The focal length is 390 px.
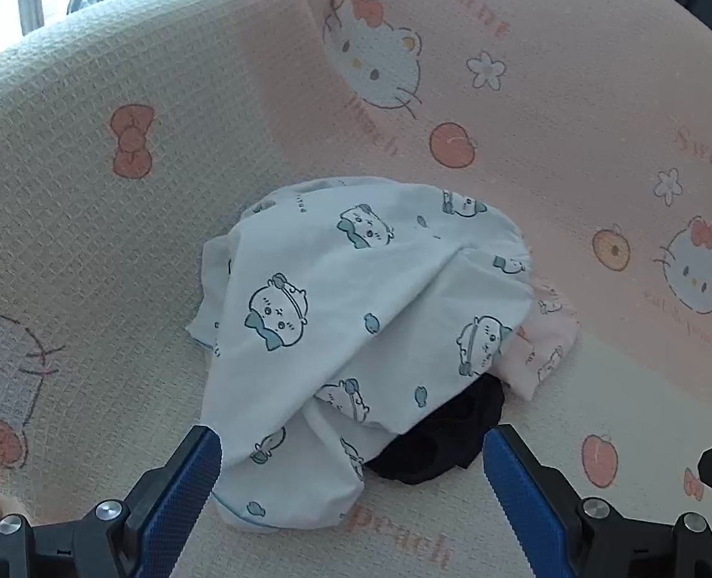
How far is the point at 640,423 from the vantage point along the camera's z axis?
1.066ft

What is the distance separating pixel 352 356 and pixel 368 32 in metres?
0.465

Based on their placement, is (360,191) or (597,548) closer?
(597,548)

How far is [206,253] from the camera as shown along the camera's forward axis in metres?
0.282

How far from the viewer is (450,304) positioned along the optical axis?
231mm

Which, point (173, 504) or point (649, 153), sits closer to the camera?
point (173, 504)

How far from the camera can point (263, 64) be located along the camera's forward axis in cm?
30.1

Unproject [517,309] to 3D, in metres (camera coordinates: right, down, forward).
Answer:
(0.110, 0.012, 0.246)

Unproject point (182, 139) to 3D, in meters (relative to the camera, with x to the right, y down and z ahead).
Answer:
(-0.123, -0.109, 0.242)

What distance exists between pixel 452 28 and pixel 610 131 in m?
0.257

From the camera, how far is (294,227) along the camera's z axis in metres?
0.224

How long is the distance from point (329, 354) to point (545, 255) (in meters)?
0.364

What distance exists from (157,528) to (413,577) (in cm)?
23.1

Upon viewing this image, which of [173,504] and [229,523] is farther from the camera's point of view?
[229,523]

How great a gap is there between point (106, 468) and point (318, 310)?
0.620 ft

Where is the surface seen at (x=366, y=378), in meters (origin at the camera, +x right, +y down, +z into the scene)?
(0.006, 0.050, 0.211)

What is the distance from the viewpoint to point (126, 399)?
0.228 meters

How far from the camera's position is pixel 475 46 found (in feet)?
1.409

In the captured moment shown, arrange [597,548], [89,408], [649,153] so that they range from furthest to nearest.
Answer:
[649,153] → [89,408] → [597,548]

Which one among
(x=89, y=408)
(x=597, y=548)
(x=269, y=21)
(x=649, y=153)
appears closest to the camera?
(x=597, y=548)

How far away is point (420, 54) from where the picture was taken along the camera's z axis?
457mm

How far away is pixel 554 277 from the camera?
1.411ft

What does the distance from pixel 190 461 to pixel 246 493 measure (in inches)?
5.37
